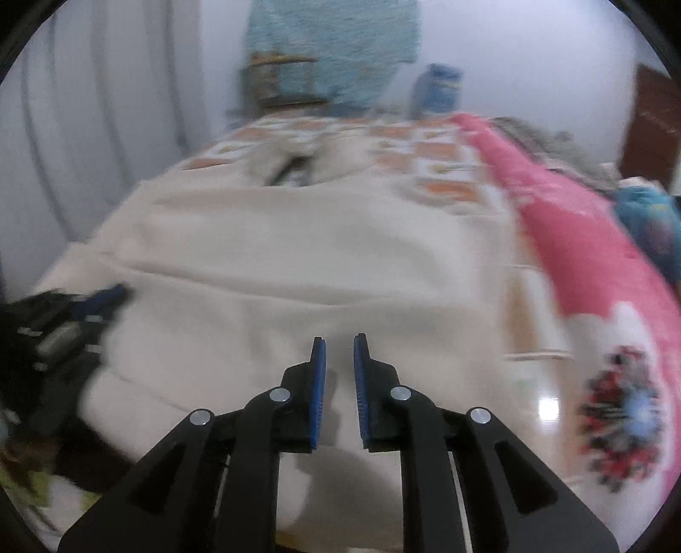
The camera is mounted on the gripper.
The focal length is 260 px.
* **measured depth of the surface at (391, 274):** 193mm
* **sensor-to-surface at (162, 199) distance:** 262mm
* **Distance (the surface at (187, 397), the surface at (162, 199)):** 250mm
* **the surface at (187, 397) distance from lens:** 132mm
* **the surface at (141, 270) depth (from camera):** 192mm
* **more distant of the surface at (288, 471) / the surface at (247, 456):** the surface at (288, 471)
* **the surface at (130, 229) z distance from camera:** 225mm
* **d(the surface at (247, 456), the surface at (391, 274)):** 162mm
